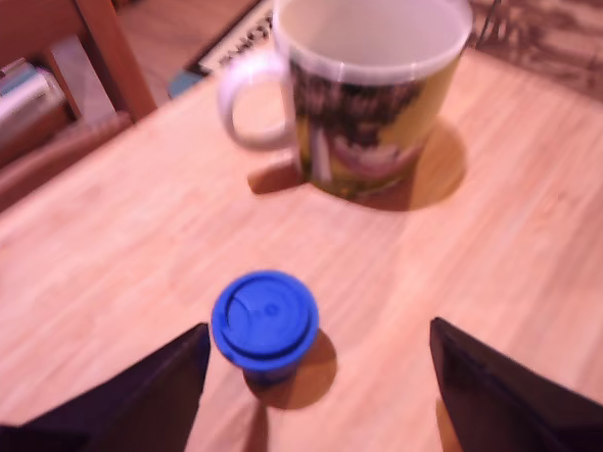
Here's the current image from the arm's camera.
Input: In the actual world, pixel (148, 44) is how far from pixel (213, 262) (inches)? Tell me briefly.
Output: ~57.8 inches
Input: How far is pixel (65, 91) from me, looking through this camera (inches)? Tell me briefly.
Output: Close to 48.6 inches.
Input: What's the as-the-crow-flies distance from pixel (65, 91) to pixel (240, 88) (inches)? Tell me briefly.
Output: About 48.9 inches apart.
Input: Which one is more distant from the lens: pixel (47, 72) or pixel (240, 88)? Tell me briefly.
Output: Probably pixel (47, 72).
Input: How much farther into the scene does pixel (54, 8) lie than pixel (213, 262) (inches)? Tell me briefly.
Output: Looks like 5.6 inches.
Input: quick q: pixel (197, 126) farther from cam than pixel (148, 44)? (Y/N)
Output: N
